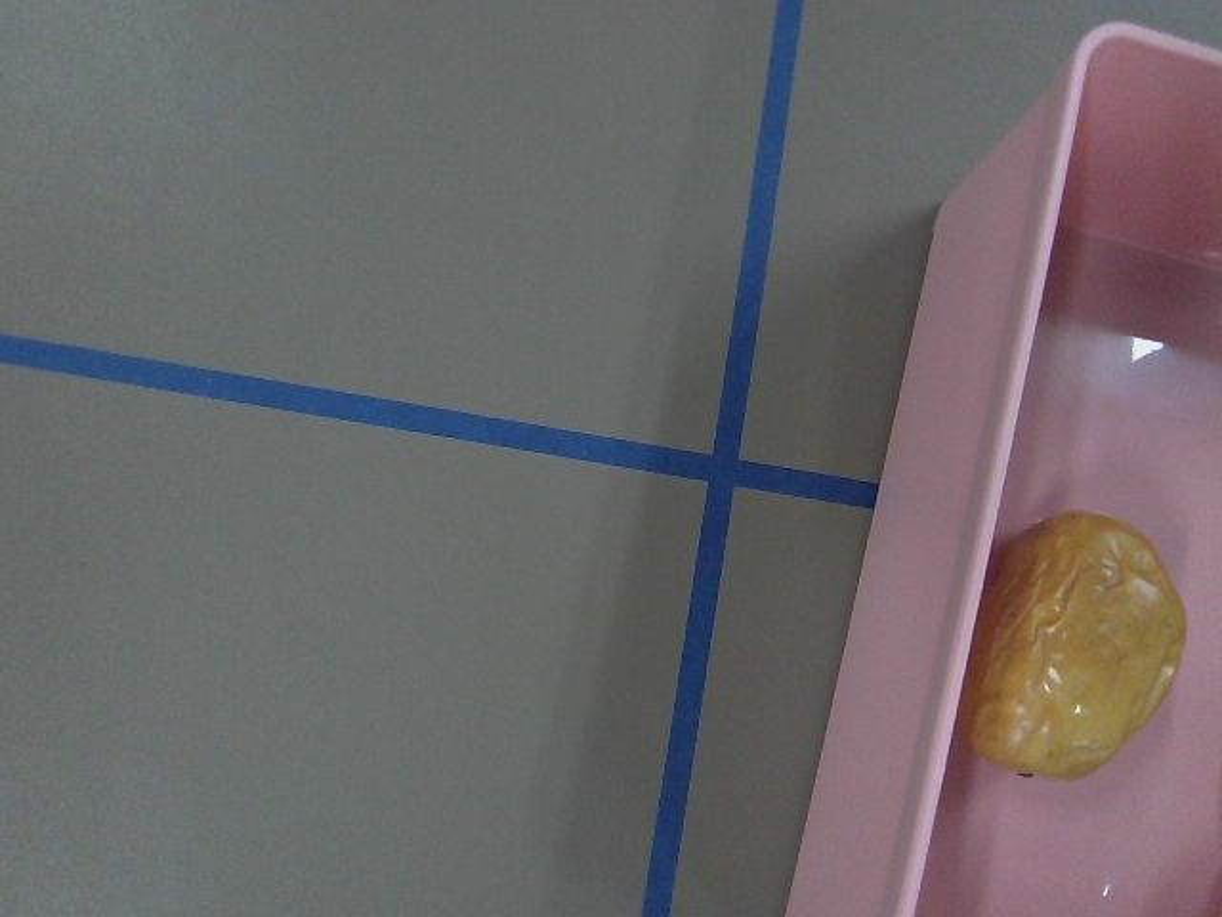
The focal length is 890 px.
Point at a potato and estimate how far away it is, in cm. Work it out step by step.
Position in the image: (1070, 640)
Opposite edges: (1045, 776), (1110, 518)
Span in the image = sqrt((1110 - 1045)^2 + (776 - 518)^2) = 266 px
Actual span ≈ 9.1 cm
Depth = focal length * actual span / span in the image = 890 * 9.1 / 266 = 30.4 cm
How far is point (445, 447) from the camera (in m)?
0.320
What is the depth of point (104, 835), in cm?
30.1
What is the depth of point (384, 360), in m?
0.319
